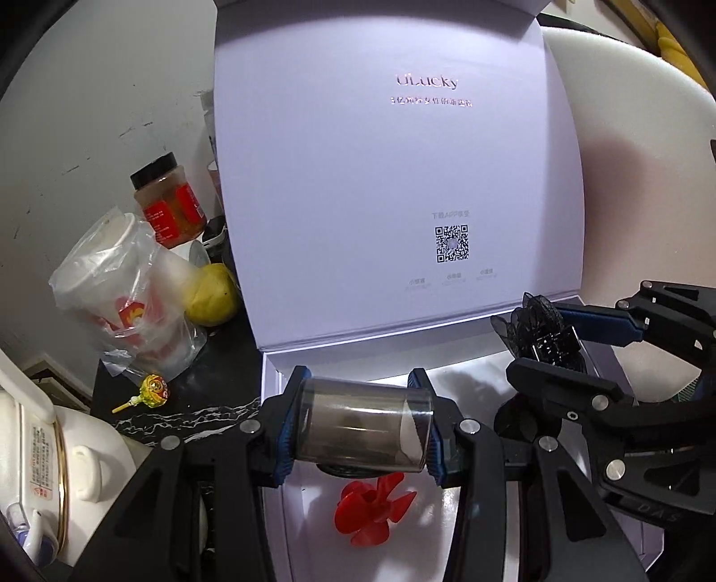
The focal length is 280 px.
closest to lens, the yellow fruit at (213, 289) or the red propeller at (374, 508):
the red propeller
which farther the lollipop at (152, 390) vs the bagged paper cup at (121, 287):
the lollipop
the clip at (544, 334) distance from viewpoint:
108 millimeters
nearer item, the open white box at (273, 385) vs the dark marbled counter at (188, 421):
the open white box
